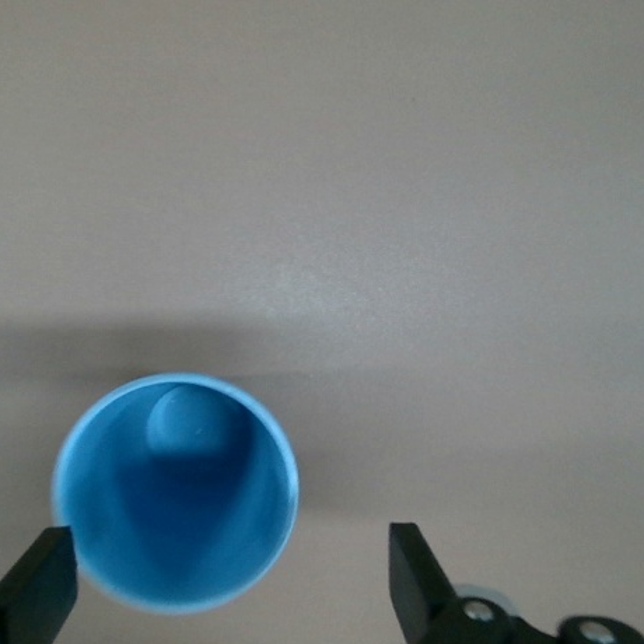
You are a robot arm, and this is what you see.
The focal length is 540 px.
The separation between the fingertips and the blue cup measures 11.7 centimeters.
